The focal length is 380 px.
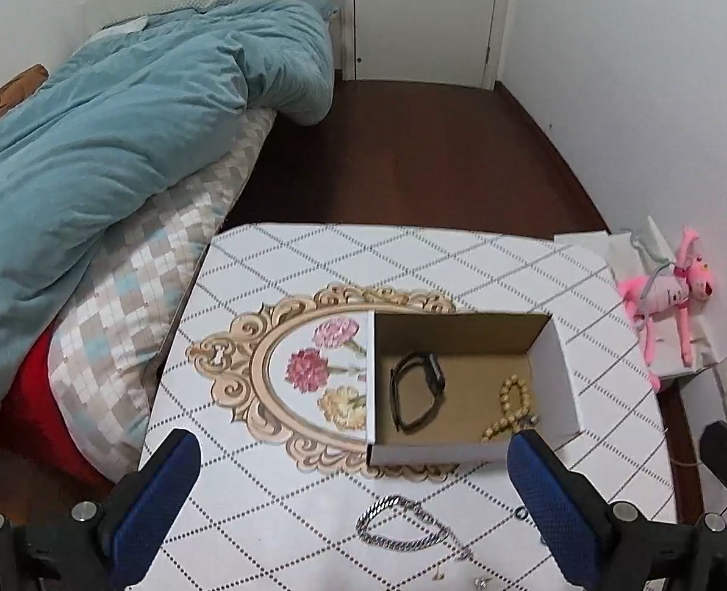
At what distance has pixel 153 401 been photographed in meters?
0.368

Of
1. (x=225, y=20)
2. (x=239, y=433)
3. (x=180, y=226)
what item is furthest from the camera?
(x=225, y=20)

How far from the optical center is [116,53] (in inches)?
30.42

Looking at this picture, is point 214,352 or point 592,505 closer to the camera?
point 592,505

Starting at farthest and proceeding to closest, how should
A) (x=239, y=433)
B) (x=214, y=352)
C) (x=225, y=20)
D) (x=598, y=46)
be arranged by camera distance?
(x=225, y=20)
(x=598, y=46)
(x=214, y=352)
(x=239, y=433)

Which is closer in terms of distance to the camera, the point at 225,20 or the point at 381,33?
the point at 225,20

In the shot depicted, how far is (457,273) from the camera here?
44.6 centimetres

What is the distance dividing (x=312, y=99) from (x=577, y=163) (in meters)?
1.057

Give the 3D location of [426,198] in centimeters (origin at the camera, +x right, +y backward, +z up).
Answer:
(22.1, -127.0, 34.1)

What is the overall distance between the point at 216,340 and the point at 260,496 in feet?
0.573

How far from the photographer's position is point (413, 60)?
6.259 ft

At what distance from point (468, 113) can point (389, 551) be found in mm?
1988

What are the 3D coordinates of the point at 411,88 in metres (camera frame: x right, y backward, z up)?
(0.288, -1.957, 1.229)

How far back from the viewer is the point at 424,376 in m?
0.359

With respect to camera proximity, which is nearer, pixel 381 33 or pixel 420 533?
pixel 420 533

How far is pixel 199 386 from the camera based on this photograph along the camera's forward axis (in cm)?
34.7

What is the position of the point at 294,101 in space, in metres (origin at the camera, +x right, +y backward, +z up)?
(-0.171, -0.852, 0.498)

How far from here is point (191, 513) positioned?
26.7 cm

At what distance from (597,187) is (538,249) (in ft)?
3.150

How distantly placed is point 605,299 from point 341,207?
0.943m

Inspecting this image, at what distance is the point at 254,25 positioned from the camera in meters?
0.969

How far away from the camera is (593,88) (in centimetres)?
104.0

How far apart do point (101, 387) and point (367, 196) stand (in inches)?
42.58
